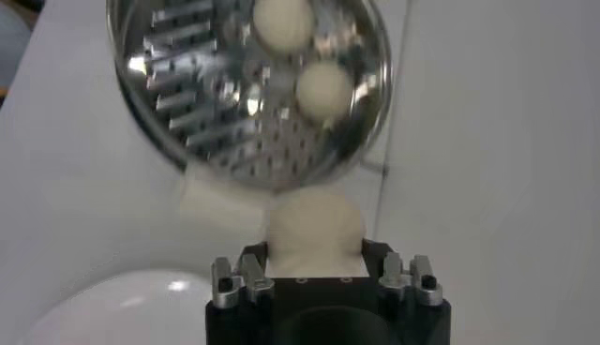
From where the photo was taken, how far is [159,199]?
44.4 cm

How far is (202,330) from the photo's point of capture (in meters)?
0.443

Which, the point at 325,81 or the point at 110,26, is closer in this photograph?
the point at 110,26

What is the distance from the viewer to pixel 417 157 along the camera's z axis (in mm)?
570

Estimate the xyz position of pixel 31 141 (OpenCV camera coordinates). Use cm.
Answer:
(-34.4, -4.7, 38.8)

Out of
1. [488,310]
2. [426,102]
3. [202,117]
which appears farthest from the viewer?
[426,102]

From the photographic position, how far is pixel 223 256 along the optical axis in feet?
1.556

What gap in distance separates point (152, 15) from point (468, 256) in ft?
1.623

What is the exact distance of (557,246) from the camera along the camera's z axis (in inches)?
13.59

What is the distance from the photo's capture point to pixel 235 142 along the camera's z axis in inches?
13.90

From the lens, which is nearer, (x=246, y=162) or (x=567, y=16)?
(x=246, y=162)

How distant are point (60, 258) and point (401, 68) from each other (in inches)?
26.95

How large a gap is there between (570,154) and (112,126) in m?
0.586

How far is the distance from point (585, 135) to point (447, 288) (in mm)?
255

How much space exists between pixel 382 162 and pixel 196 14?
425 millimetres

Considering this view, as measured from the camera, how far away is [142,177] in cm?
43.8

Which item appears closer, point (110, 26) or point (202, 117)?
point (110, 26)

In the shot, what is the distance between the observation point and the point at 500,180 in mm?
422

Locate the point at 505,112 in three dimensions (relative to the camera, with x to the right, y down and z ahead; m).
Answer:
(0.295, -0.096, 0.444)

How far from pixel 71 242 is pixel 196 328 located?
20.3 centimetres

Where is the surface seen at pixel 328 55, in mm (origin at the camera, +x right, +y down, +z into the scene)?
(34, -157, 396)

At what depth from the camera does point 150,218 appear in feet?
1.432

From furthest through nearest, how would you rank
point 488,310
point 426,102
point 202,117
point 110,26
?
point 426,102
point 488,310
point 202,117
point 110,26
